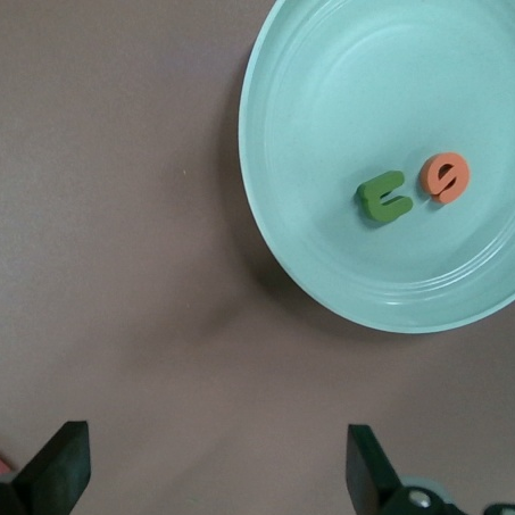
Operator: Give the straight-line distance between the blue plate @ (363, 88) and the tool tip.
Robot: 7.1 inches away.
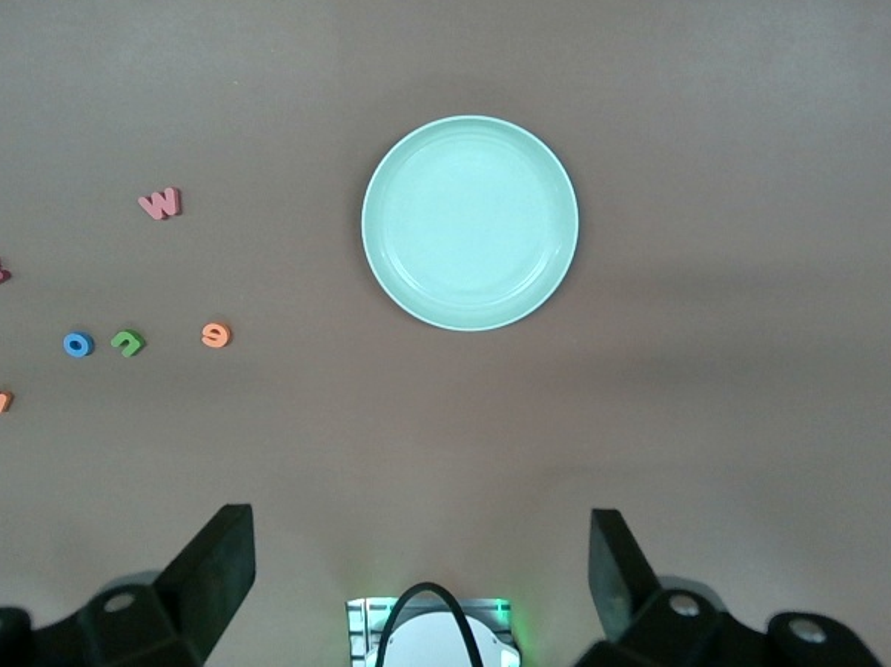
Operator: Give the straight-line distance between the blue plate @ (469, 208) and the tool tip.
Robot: 16.1 inches away.
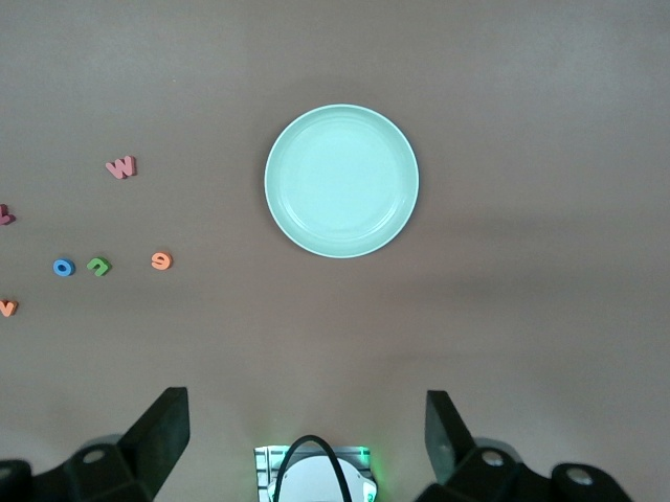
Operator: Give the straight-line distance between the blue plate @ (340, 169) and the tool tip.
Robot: 16.1 inches away.
